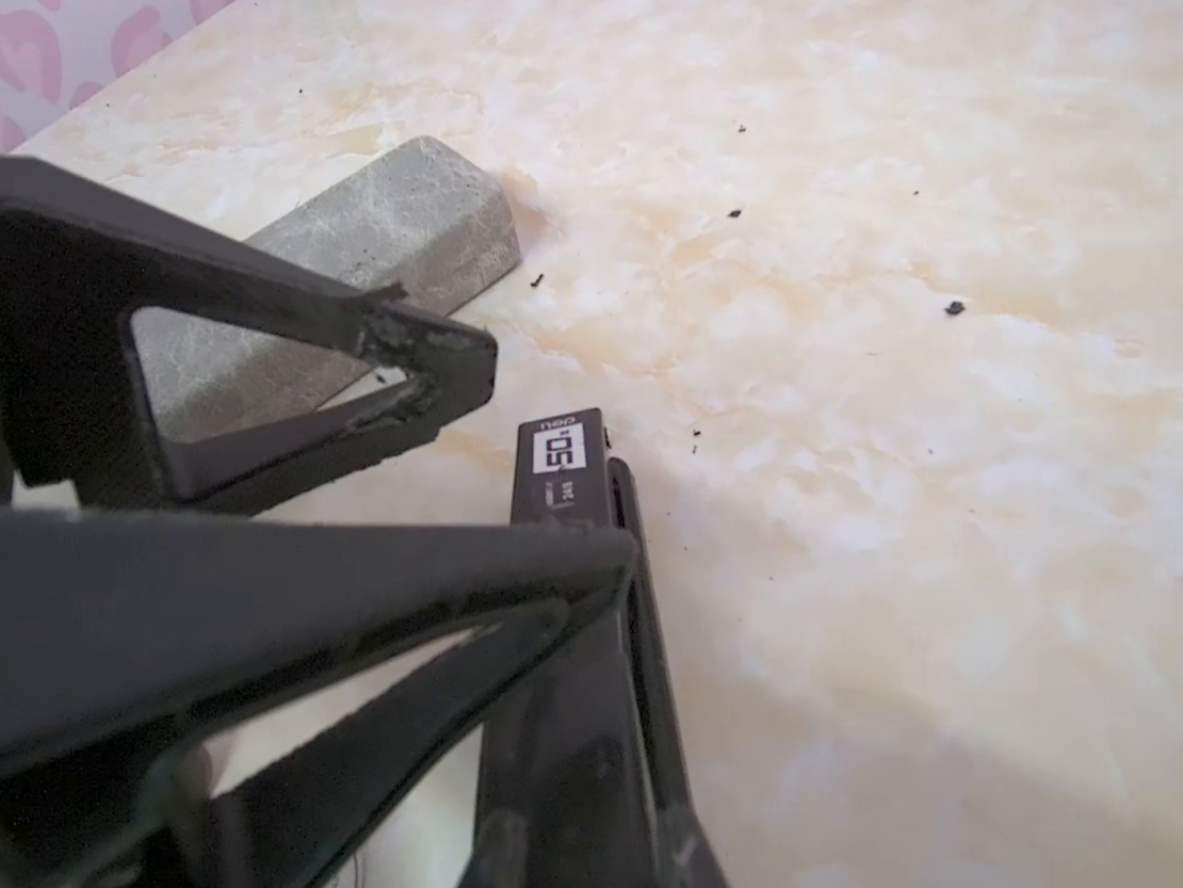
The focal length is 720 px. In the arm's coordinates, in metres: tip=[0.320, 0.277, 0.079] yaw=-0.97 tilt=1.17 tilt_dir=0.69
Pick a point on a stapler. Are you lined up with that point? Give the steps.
Stapler: at (558, 465)
Spot straight below the gripper: (583, 855)
Error right in the picture ≈ -0.011 m
Error up in the picture ≈ 0.083 m
Picture right, in the arm's axes = (cos(yaw), sin(yaw)) = (cos(-0.97), sin(-0.97)) = (0.565, -0.825)
Picture up, in the arm's axes = (-sin(yaw), cos(yaw)) = (0.825, 0.565)
Move = error right × picture right + error up × picture up = -0.011 × (0.565, -0.825) + 0.083 × (0.825, 0.565) = (0.062, 0.056) m
Target = tip + move = (0.320, 0.277) + (0.062, 0.056) = (0.382, 0.333) m
Length of the move = √(0.062² + 0.056²) = 0.084 m
Lined up (within 0.02 m)? 0.084 ≥ 0.02, so no
